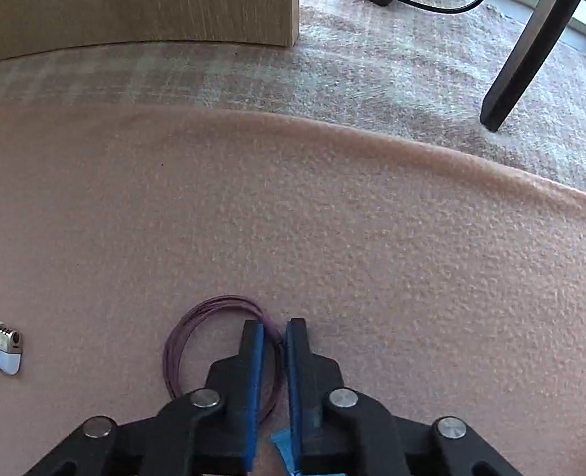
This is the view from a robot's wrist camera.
If you measured from the camera, how much farther would the surface at (94, 18) be than the surface at (180, 267)?
2.9 centimetres
Distance of the surface at (90, 266) from the lens?
13.6 centimetres
What's the range from the camera to the surface at (351, 268)?
13.2 centimetres
How far away does the surface at (29, 176) sit from the point where this was shot?
15.4 centimetres
Tell me how far into the scene the surface at (285, 424) sits, measured from the camera.
11.5 centimetres
